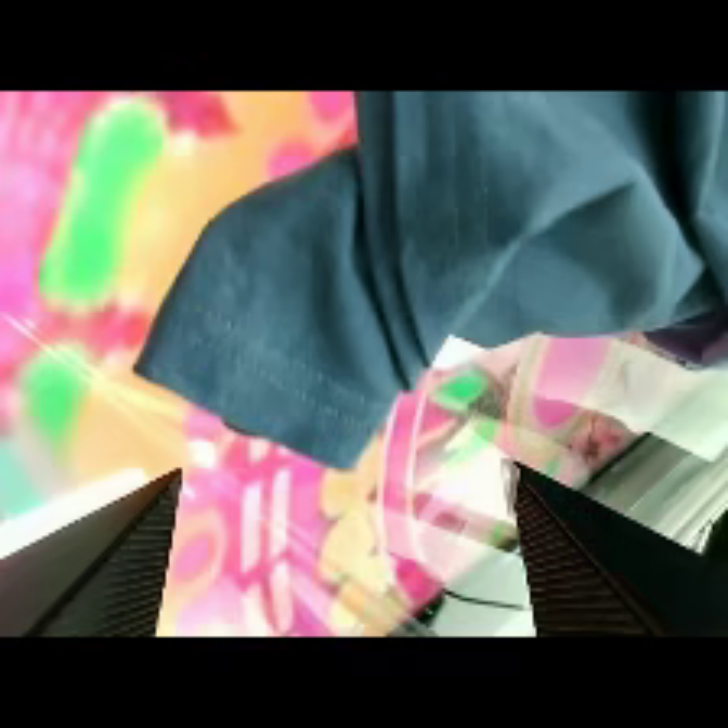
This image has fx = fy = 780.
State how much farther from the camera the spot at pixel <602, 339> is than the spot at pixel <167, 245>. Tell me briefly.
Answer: Around 9.4 inches deeper.
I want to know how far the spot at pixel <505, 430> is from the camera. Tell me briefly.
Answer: Approximately 16.0 inches.
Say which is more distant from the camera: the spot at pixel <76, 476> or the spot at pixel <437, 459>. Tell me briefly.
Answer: the spot at pixel <437, 459>
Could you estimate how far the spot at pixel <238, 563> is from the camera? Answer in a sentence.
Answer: It's 11.5 inches away.
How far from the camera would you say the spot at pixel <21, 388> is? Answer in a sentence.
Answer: It's roughly 7.7 inches from the lens.
